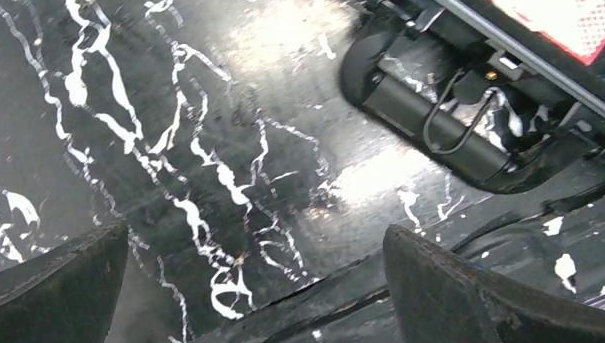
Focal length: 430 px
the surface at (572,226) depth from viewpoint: 11.6 in
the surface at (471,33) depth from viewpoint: 9.2 in
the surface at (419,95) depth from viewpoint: 10.1 in
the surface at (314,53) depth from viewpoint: 10.6 in
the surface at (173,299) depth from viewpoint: 11.2 in
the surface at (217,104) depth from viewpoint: 10.7 in
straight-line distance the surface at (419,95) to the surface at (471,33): 1.6 in
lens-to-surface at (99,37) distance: 10.3 in
